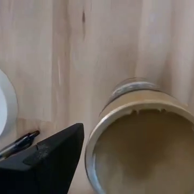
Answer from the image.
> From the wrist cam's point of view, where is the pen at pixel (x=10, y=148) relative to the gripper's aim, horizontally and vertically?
Left: 13.4 centimetres; down: 6.5 centimetres.
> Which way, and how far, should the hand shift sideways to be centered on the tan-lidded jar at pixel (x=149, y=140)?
Right: 0.3 centimetres.
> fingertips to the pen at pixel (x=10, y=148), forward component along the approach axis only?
Approx. 6.8 centimetres.
